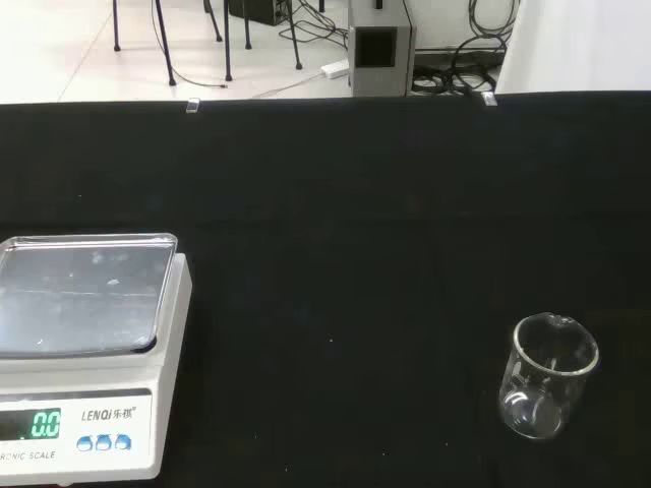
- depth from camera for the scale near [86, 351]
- The camera sees the scale near [86, 351] at a depth of 54.2 cm.
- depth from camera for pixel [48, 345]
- The camera sees pixel [48, 345] at a depth of 54.5 cm.
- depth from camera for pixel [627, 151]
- The camera sees pixel [627, 151] at a depth of 93.1 cm.
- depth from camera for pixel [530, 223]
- The camera sees pixel [530, 223] at a depth of 80.1 cm.
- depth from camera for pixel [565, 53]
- The camera sees pixel [565, 53] at a depth of 139.2 cm.
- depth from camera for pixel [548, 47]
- The camera sees pixel [548, 47] at a depth of 146.6 cm.
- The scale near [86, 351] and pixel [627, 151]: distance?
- The 3D distance between the scale near [86, 351] and pixel [627, 151] comes to 79.3 cm.
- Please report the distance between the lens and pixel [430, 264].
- The depth of pixel [430, 264] is 74.0 cm.
